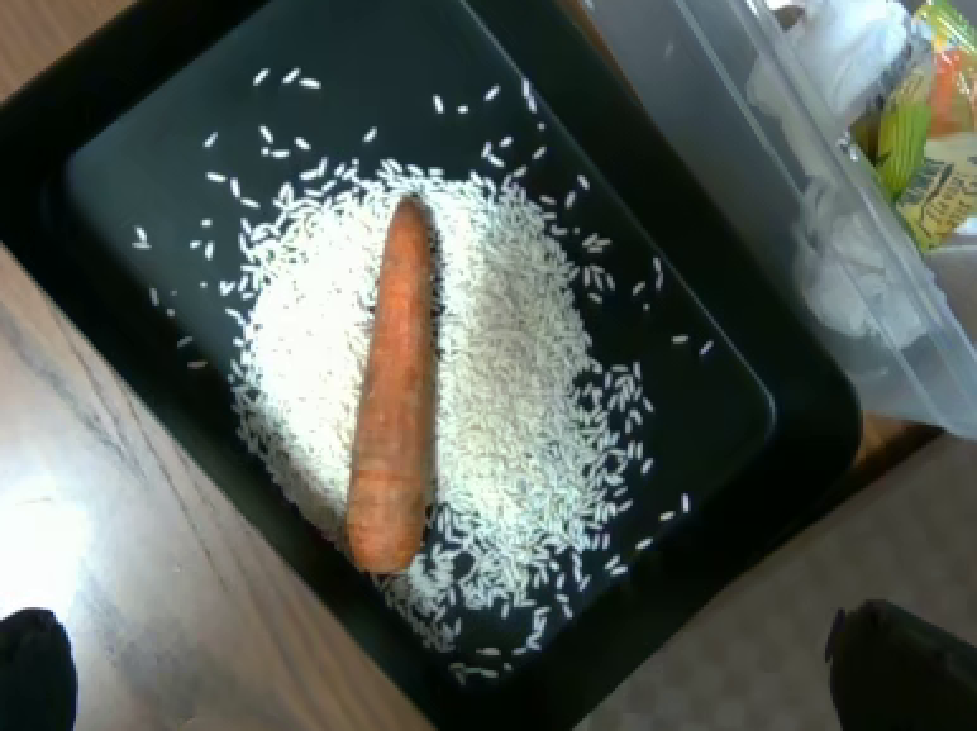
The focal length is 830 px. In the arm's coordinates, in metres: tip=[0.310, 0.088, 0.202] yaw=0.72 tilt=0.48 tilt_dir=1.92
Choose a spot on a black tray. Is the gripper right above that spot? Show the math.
Black tray: at (36, 132)
Going straight down, the gripper lands at: (338, 446)
Offset right in the image ≈ -0.099 m
Offset up in the image ≈ 0.104 m
Image right, in the arm's axes = (cos(yaw), sin(yaw)) = (cos(0.72), sin(0.72)) = (0.752, 0.659)
Image up, in the arm's axes = (-sin(yaw), cos(yaw)) = (-0.659, 0.752)
Move = offset right × image right + offset up × image up = -0.099 × (0.752, 0.659) + 0.104 × (-0.659, 0.752) = (-0.143, 0.013) m
Target = tip + move = (0.310, 0.088) + (-0.143, 0.013) = (0.167, 0.101) m
Length of the move = √((-0.143)² + 0.013²) = 0.144 m
Lined up (within 0.02 m)? 0.144 ≥ 0.02, so no
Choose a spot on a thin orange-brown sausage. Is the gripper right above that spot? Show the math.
Thin orange-brown sausage: at (388, 385)
Going straight down, the gripper lands at: (338, 446)
Offset right in the image ≈ 0.016 m
Offset up in the image ≈ 0.022 m
Image right, in the arm's axes = (cos(yaw), sin(yaw)) = (cos(0.72), sin(0.72)) = (0.752, 0.659)
Image up, in the arm's axes = (-sin(yaw), cos(yaw)) = (-0.659, 0.752)
Move = offset right × image right + offset up × image up = 0.016 × (0.752, 0.659) + 0.022 × (-0.659, 0.752) = (-0.002, 0.027) m
Target = tip + move = (0.310, 0.088) + (-0.002, 0.027) = (0.308, 0.115) m
Length of the move = √((-0.002)² + 0.027²) = 0.027 m
Lined up (within 0.02 m)? 0.027 ≥ 0.02, so no
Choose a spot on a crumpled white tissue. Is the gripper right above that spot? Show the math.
Crumpled white tissue: at (846, 284)
Going straight down, the gripper lands at: (338, 446)
Offset right in the image ≈ 0.167 m
Offset up in the image ≈ 0.058 m
Image right, in the arm's axes = (cos(yaw), sin(yaw)) = (cos(0.72), sin(0.72)) = (0.752, 0.659)
Image up, in the arm's axes = (-sin(yaw), cos(yaw)) = (-0.659, 0.752)
Move = offset right × image right + offset up × image up = 0.167 × (0.752, 0.659) + 0.058 × (-0.659, 0.752) = (0.087, 0.154) m
Target = tip + move = (0.310, 0.088) + (0.087, 0.154) = (0.397, 0.242) m
Length of the move = √(0.087² + 0.154²) = 0.177 m
Lined up (within 0.02 m)? 0.177 ≥ 0.02, so no
